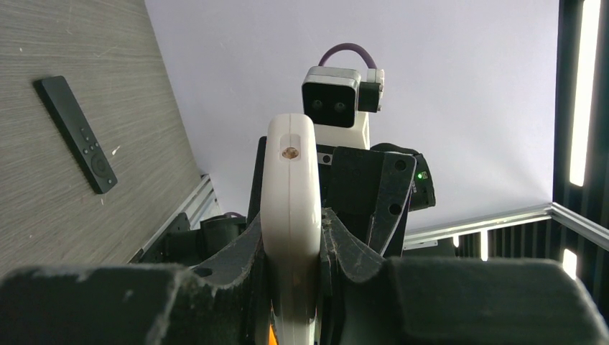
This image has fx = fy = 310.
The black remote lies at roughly 14 inches from the camera.
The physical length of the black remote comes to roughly 6 inches.
